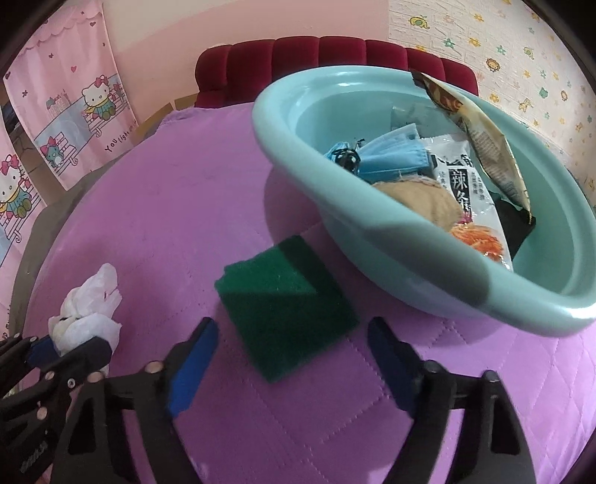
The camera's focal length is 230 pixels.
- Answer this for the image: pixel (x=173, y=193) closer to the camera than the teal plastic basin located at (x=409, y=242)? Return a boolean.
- False
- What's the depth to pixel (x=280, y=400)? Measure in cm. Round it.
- 11 cm
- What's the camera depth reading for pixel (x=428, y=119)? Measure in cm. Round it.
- 18 cm
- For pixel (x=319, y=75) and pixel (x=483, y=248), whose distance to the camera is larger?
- Pixel (x=319, y=75)
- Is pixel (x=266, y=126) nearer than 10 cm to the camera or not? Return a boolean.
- True
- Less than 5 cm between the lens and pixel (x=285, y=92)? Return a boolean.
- False
